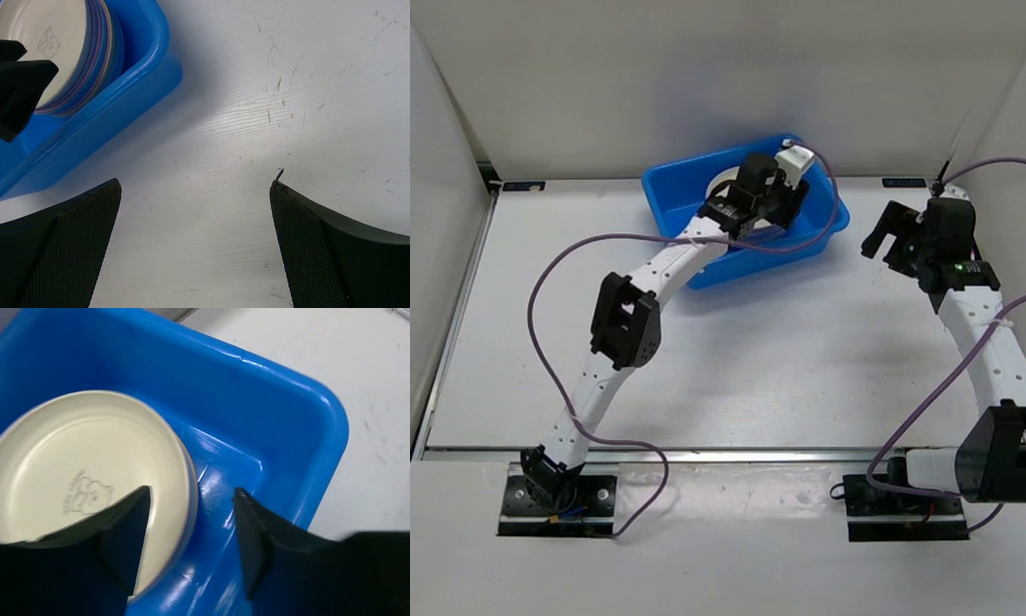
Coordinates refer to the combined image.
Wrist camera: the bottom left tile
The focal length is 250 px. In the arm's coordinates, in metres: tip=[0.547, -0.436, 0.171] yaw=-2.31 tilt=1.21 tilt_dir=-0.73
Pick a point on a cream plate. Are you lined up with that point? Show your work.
Cream plate: pixel (76, 481)
Spot straight below the gripper: (201, 519)
Offset right in the picture: about -0.115 m
Offset up in the picture: about 0.028 m
Picture right, in the arm's axes = (cos(yaw), sin(yaw)) = (cos(-2.31), sin(-2.31)) = (-0.674, -0.739)
Picture up, in the arm's axes = (-sin(yaw), cos(yaw)) = (0.739, -0.674)
Move = offset right * picture right + offset up * picture up = -0.115 * (-0.674, -0.739) + 0.028 * (0.739, -0.674) = (0.098, 0.066) m
Target = tip + move = (0.547, -0.436) + (0.098, 0.066) = (0.645, -0.370) m
Length of the move = sqrt(0.098^2 + 0.066^2) = 0.118 m
Lined up (within 0.02 m)? 0.118 >= 0.02, so no
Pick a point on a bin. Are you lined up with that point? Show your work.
Bin: pixel (281, 404)
Spot straight below the gripper: (201, 519)
Offset right in the picture: about 0.074 m
Offset up in the picture: about 0.088 m
Picture right, in the arm's axes = (cos(yaw), sin(yaw)) = (cos(-2.31), sin(-2.31)) = (-0.674, -0.739)
Picture up, in the arm's axes = (-sin(yaw), cos(yaw)) = (0.739, -0.674)
Move = offset right * picture right + offset up * picture up = 0.074 * (-0.674, -0.739) + 0.088 * (0.739, -0.674) = (0.015, -0.114) m
Target = tip + move = (0.547, -0.436) + (0.015, -0.114) = (0.562, -0.550) m
Length of the move = sqrt(0.015^2 + (-0.114)^2) = 0.115 m
Lined up (within 0.02 m)? 0.115 >= 0.02, so no
